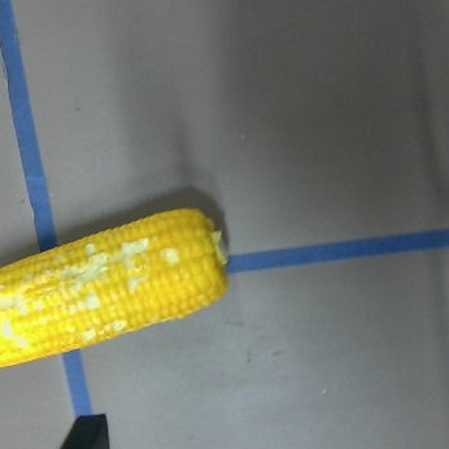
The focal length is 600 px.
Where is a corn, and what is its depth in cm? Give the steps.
Position in the image: (112, 283)
Edge pixels: (32, 255), (61, 352)
Apparent size = sqrt((61 - 32)^2 + (352 - 255)^2) = 101 px
Real size ≈ 4.7 cm
Distance = focal length * real size / apparent size = 600 * 4.7 / 101 = 27.9 cm
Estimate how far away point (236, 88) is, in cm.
29.7
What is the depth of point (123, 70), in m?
0.294
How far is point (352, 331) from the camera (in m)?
0.325
